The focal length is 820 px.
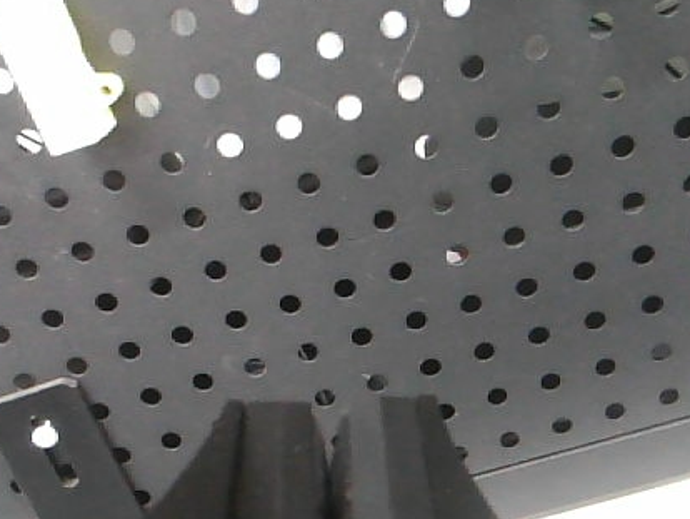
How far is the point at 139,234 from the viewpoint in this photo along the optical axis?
216 mm

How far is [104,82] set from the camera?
0.637 ft

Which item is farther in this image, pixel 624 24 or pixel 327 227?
pixel 327 227

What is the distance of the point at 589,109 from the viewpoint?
204 millimetres

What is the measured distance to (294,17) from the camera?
0.630ft

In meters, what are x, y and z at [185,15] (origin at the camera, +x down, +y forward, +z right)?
(-0.058, 0.194, -0.038)

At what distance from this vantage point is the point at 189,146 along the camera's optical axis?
20.3 cm

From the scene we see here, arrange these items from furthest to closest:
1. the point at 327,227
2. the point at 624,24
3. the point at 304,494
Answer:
the point at 327,227 > the point at 624,24 > the point at 304,494

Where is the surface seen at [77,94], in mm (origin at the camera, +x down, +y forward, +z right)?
(-38, 186, -61)

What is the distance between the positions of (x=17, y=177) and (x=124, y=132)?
1.18 inches

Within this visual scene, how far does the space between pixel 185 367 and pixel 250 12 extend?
9.8 centimetres

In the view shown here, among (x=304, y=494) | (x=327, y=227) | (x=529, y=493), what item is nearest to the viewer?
(x=304, y=494)

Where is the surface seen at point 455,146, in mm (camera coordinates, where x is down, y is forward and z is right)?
(-28, 206, 28)

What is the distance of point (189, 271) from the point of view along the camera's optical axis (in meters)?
0.217

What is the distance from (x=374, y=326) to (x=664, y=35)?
0.103 m

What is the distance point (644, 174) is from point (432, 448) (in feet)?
0.454

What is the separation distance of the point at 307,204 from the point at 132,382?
0.072 metres

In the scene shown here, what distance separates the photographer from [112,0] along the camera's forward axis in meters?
0.189

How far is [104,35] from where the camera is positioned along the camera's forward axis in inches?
7.55

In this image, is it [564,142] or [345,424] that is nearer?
[345,424]

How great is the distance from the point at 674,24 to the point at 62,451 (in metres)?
0.197

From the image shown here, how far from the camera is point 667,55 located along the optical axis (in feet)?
0.655
